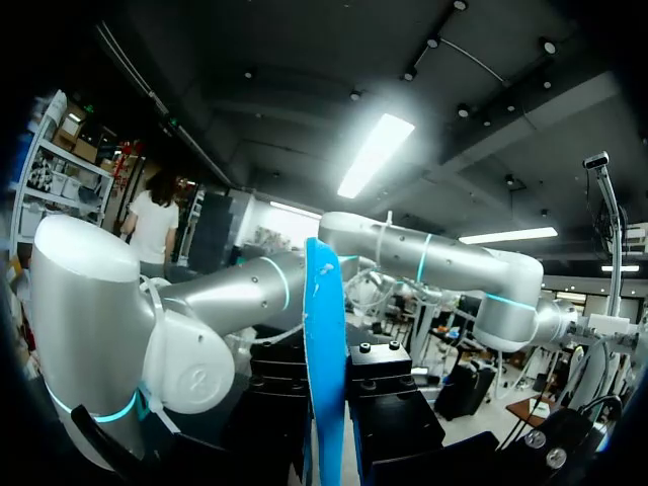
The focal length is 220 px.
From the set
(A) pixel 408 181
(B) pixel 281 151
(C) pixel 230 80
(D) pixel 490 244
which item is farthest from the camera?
(D) pixel 490 244

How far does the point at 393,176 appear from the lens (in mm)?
2959

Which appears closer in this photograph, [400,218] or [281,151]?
[281,151]

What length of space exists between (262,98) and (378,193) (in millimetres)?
2418

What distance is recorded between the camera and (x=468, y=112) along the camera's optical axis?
4.644 feet

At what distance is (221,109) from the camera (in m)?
2.34

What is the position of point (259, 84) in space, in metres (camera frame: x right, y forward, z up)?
(-0.806, 1.836, 1.890)

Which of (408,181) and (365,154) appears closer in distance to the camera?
(365,154)

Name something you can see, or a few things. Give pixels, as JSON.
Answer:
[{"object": "insole", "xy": [324, 335]}]

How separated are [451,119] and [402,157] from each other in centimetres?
90.5

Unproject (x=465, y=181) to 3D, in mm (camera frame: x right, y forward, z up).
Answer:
(1754, 2273, 861)

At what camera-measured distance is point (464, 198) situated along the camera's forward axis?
2812 millimetres

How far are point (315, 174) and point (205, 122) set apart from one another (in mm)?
2124

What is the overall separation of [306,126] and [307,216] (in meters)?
2.09

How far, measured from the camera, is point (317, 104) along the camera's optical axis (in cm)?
203.3

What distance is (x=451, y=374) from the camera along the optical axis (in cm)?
153.2

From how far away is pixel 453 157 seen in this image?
1.81 metres

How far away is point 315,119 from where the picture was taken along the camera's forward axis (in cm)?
229.3
